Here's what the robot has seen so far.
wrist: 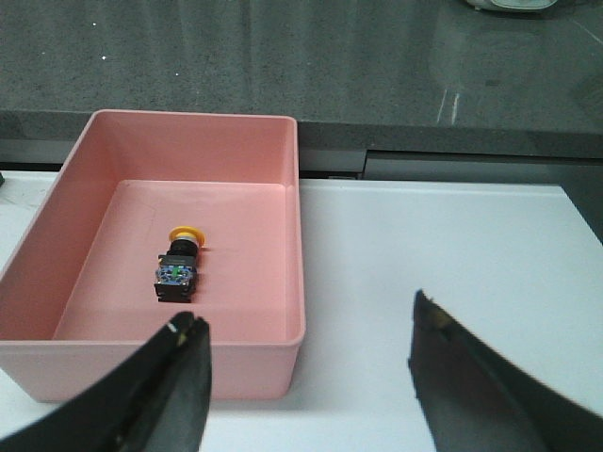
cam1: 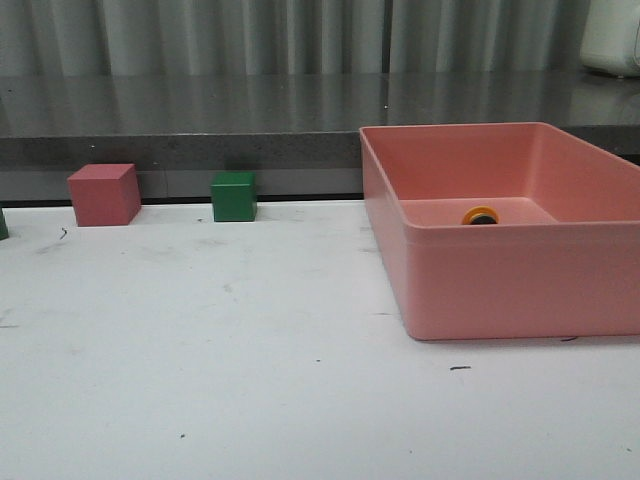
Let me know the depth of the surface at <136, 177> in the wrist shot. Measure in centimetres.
About 61.1 cm.
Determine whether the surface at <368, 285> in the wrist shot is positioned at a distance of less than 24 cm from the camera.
No.
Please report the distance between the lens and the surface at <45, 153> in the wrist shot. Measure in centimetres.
About 60.4 cm.
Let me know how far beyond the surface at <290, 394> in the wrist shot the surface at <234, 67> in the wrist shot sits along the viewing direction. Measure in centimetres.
About 26.0 cm.
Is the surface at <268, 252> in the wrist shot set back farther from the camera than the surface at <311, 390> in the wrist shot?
Yes.
